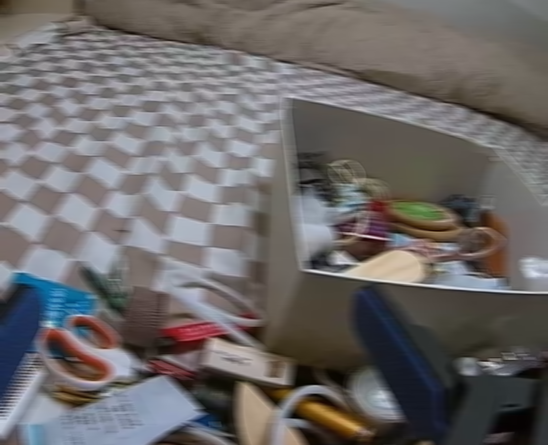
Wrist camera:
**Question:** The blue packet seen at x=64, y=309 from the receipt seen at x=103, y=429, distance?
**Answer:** I'd say 109 millimetres.

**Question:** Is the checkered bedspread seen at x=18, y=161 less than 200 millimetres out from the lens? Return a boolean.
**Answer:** false

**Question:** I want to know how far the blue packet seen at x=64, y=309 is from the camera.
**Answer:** Maybe 228 millimetres.

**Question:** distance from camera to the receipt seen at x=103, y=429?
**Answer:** Somewhere near 152 millimetres.

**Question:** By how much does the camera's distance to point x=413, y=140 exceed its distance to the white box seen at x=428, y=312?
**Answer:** Close to 209 millimetres.

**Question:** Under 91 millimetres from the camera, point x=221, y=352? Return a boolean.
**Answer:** false

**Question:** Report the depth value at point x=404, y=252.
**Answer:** 294 millimetres, roughly.

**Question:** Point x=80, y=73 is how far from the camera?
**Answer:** Roughly 543 millimetres from the viewpoint.

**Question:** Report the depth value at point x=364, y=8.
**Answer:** 917 millimetres from the camera.

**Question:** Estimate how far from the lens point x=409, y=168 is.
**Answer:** I'd estimate 443 millimetres.

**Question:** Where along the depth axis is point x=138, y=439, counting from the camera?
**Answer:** That's 145 millimetres.

